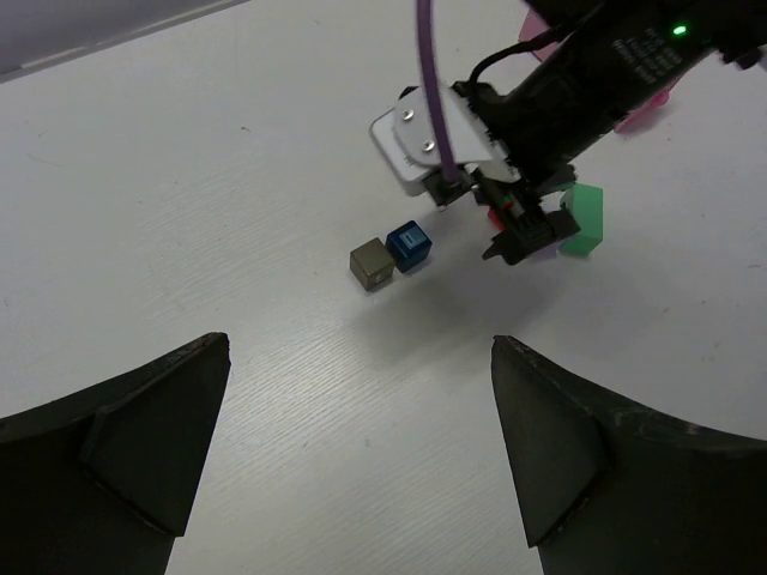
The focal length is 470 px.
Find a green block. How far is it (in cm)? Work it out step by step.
Position in the image: (581, 200)
Opposite edges: (581, 255), (583, 185)
Span in the image = √((583 - 581)² + (255 - 185)²) = 70 px
Physical span ≈ 6.7 cm
Distance = focal length × physical span / span in the image = 470 × 6.7 / 70 = 45.0 cm
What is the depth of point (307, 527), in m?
0.344
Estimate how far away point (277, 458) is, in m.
0.361
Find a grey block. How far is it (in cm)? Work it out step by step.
Position in the image: (372, 262)
Opposite edges: (360, 247), (383, 281)
Span in the image = √((383 - 360)² + (281 - 247)²) = 41 px
Physical span ≈ 3.6 cm
Distance = focal length × physical span / span in the image = 470 × 3.6 / 41 = 41.3 cm
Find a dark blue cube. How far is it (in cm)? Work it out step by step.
Position in the image: (409, 244)
Opposite edges: (392, 256), (426, 234)
Span in the image = √((426 - 392)² + (256 - 234)²) = 40 px
Physical span ≈ 3.4 cm
Distance = focal length × physical span / span in the image = 470 × 3.4 / 40 = 40.0 cm
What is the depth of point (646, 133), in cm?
51.8
